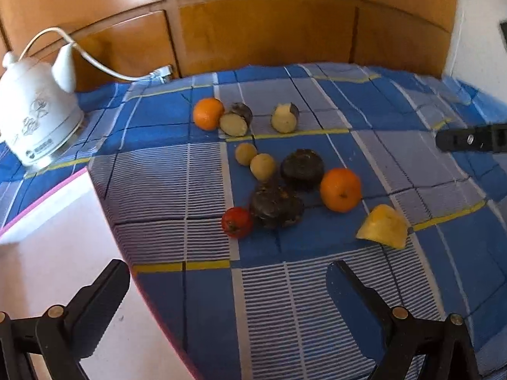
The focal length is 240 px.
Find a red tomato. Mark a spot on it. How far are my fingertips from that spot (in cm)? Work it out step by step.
Where the fingertips would meet: at (226, 253), depth ≈ 13.1 cm
Red tomato: at (236, 223), depth ≈ 18.2 cm
Ahead = object depth - fingertip depth = 18.2 - 13.1 = 5.1 cm
Right of the fingertips ≈ 0.8 cm
Down from the fingertips ≈ -1.0 cm
Distance = sqrt(ahead^2 + right^2 + down^2) = sqrt(5.1^2 + 0.8^2 + (-1.0)^2) = 5.3 cm
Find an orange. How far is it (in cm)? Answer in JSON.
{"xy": [340, 185], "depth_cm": 18.4}
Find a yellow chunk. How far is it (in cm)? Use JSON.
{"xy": [385, 226], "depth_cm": 15.8}
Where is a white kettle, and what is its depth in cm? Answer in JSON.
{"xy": [36, 108], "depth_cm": 24.3}
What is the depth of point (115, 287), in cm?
8.6
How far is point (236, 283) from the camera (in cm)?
17.0
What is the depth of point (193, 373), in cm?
10.7
